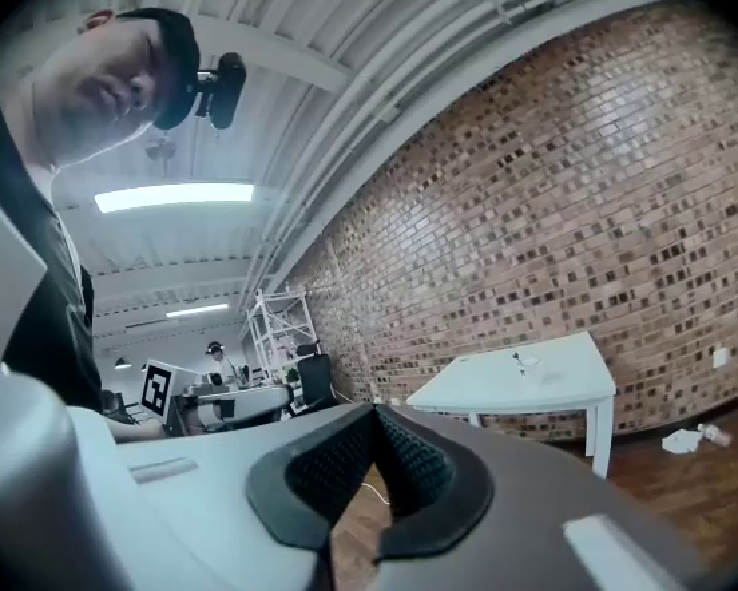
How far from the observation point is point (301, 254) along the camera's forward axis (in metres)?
2.692

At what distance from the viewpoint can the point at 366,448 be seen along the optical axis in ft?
0.295

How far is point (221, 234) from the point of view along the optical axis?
2486 mm

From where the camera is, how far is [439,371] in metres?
1.373

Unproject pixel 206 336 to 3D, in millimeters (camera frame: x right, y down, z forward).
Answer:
(-3856, 919, 4016)

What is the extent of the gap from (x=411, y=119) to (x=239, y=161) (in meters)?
1.589

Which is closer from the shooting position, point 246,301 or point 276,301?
point 276,301

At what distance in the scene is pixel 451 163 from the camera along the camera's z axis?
1.128m

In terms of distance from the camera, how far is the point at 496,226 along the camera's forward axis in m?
0.999

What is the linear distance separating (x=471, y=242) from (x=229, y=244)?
10.754 ft

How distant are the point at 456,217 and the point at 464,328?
2.330ft

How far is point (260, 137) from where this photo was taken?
1.434 m

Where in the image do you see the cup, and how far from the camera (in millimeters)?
(532, 363), 543 millimeters

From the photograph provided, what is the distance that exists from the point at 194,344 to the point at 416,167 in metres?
5.412

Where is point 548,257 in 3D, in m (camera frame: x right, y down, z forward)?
(0.920, -0.208, 0.819)

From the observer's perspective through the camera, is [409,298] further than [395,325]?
No

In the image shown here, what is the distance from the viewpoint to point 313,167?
5.817 ft

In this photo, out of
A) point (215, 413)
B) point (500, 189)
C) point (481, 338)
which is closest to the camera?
point (215, 413)
